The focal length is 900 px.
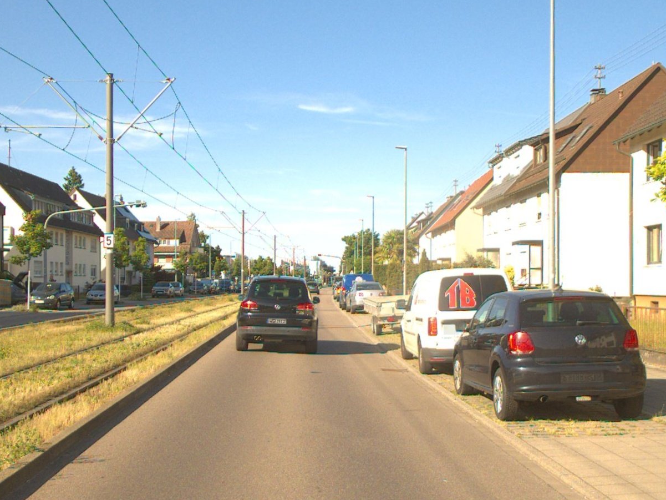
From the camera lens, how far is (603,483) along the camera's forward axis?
7.10 metres

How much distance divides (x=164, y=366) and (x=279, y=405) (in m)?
4.35

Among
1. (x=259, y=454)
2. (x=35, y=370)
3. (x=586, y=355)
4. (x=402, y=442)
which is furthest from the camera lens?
(x=35, y=370)

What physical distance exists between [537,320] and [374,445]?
2.54m

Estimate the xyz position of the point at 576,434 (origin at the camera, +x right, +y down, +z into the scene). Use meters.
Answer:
(2.56, 1.85, 9.44)

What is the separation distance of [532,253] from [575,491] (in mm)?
38351

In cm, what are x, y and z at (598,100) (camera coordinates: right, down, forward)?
(1442, -775, 4944)

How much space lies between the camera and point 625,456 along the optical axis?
807cm

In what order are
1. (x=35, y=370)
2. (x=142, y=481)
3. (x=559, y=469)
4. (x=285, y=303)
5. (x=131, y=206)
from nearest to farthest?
(x=142, y=481)
(x=559, y=469)
(x=35, y=370)
(x=285, y=303)
(x=131, y=206)

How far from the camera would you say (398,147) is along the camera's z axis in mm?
51160

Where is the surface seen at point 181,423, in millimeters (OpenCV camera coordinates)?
(-1677, 1835, 9827)

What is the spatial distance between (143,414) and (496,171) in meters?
50.4

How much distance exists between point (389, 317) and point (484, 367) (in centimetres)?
1421

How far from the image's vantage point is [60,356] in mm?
17583

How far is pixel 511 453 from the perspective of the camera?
866cm

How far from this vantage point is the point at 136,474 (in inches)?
286

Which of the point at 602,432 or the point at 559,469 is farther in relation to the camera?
the point at 602,432

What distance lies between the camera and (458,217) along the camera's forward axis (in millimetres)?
70906

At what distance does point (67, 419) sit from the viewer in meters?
9.38

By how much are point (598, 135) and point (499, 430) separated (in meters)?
34.1

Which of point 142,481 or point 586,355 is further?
point 586,355

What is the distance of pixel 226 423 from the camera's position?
9921 millimetres

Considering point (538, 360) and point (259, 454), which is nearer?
point (259, 454)
